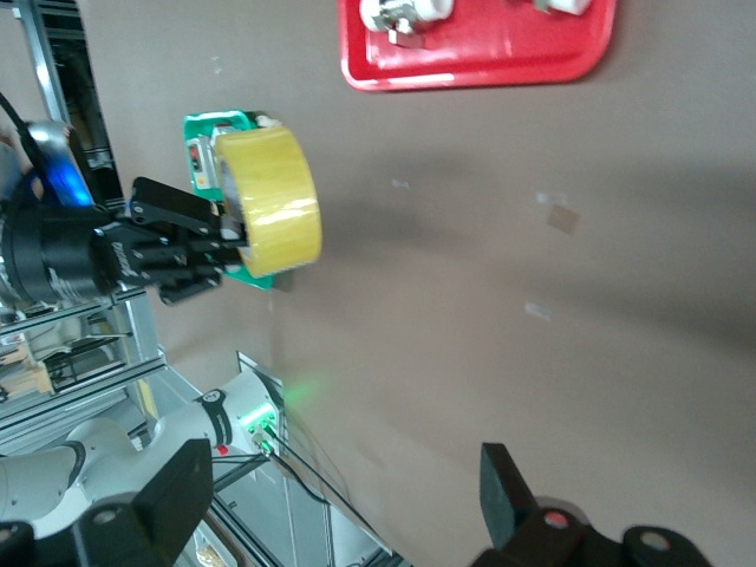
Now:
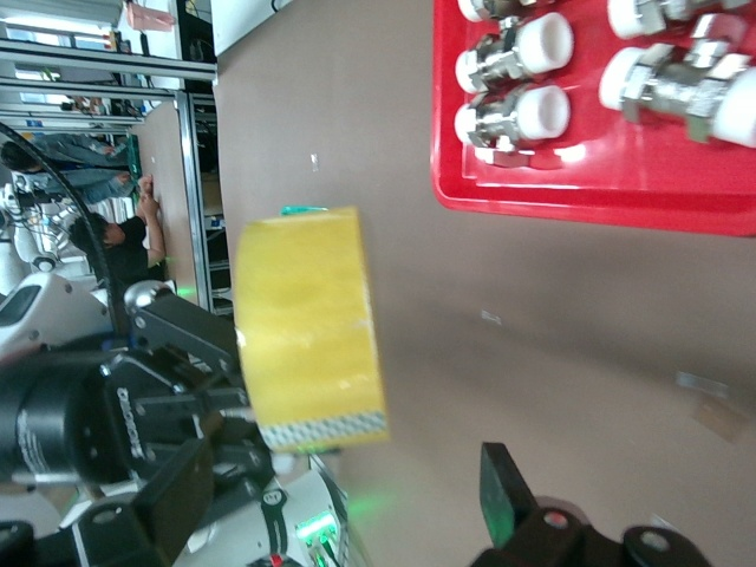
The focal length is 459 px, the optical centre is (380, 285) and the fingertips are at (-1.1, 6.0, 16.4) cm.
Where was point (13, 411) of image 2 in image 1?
[34, 252]
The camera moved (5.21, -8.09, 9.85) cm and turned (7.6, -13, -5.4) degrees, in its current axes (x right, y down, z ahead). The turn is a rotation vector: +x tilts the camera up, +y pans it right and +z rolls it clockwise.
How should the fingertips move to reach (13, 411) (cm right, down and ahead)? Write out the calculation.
In image 1: (34, 252)
Lens distortion: small
With the camera's turn undone = (34, 252) rotated by (-7.6, 13, 5.4) degrees = (178, 290)
Disparity in x = 178 - 13 = 165 px
Pixels from centre = 178 - 380 = -202 px
Depth = (focal length × move right - pixels from centre × move ahead) / disparity = (459 × 5.21 - (-202) × 9.85) / 165 = (2391.39 - (-1989.7)) / 165 = 4381.09 / 165 = 26.6 cm
Right of the camera ≈ -21.6 cm
Down from the camera ≈ 7.4 cm
From the fingertips = (right, down, depth) - fingertips = (-21.6, 7.4, 26.6) - (-1.1, 6.0, 16.4) = (-20.5, 1.4, 10.2) cm
Between the fingers? no
